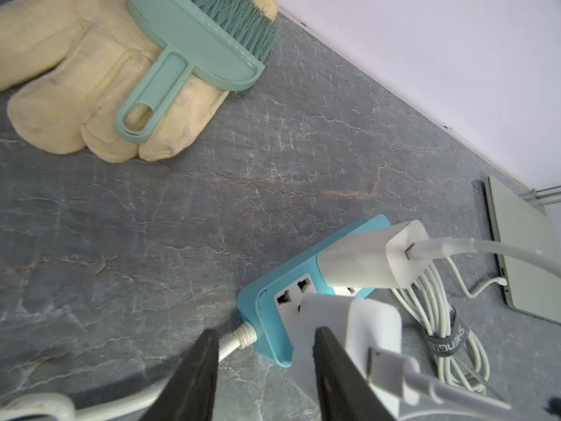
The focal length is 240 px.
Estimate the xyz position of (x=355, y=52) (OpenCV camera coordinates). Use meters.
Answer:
(0.107, -0.215, 0.351)

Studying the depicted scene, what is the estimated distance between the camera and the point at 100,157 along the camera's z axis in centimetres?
13.9

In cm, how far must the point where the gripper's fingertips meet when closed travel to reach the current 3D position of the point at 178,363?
8.4

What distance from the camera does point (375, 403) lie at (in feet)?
0.21

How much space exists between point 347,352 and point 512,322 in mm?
468

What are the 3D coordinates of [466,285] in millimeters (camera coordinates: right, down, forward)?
(256, 97, 352)

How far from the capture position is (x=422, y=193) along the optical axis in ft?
1.14

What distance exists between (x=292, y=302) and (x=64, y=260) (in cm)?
14.0

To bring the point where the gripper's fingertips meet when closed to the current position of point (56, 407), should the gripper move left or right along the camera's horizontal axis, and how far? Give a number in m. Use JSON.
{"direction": "left", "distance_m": 0.092}

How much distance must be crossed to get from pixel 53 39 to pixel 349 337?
229 mm

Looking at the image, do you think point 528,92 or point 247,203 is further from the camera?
point 528,92

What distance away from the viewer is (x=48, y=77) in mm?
129

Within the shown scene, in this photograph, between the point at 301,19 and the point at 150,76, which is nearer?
the point at 150,76

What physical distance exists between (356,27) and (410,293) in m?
0.32

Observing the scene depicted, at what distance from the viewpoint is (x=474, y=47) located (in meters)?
0.35

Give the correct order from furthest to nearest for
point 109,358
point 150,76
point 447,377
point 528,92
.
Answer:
point 528,92
point 447,377
point 150,76
point 109,358

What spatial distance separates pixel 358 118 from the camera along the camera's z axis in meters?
0.31

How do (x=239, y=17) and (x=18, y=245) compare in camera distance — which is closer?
(x=18, y=245)

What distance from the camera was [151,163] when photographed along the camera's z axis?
0.16 m

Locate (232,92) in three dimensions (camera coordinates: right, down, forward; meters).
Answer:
(-0.045, -0.102, 0.212)

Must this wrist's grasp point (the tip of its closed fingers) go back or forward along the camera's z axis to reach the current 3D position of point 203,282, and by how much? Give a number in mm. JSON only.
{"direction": "forward", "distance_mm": 67}

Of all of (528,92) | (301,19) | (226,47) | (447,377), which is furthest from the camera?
(528,92)

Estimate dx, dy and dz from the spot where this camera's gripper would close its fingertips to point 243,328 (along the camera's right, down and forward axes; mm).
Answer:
(-18, 25, 64)

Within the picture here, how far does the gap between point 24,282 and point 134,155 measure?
0.09 metres

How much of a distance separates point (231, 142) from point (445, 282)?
1.034 ft

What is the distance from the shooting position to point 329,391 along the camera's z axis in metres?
0.08

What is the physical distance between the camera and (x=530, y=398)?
0.37 metres
